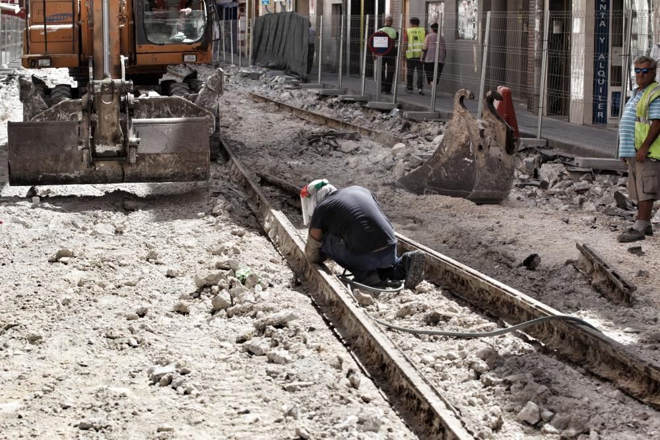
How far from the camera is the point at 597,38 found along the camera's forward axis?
16.4 meters

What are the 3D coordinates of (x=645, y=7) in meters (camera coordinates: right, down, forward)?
(5.45, -3.68, 16.22)

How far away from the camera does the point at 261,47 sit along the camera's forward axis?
39.8 metres

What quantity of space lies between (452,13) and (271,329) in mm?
19858

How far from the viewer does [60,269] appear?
8.25m

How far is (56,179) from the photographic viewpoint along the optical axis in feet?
37.2

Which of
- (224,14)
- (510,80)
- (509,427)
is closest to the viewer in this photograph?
(509,427)

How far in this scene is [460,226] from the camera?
418 inches

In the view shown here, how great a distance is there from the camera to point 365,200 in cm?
775

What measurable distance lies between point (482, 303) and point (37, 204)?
608 cm

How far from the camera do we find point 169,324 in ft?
22.5

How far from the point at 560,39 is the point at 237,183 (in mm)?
6702

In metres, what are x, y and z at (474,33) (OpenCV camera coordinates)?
(3.15, -4.06, 20.36)

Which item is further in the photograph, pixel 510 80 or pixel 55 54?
pixel 510 80

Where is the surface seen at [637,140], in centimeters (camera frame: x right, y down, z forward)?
(323, -84, 984)

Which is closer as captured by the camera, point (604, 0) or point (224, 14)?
point (604, 0)

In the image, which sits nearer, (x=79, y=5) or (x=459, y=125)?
(x=459, y=125)

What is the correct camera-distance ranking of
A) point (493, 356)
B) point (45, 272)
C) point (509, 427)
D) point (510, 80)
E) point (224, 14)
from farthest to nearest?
point (224, 14), point (510, 80), point (45, 272), point (493, 356), point (509, 427)

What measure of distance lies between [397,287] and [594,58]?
10.1m

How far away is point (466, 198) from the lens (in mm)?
12094

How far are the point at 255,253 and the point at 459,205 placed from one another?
11.8ft

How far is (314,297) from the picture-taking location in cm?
769

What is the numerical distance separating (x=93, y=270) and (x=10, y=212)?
9.10 ft
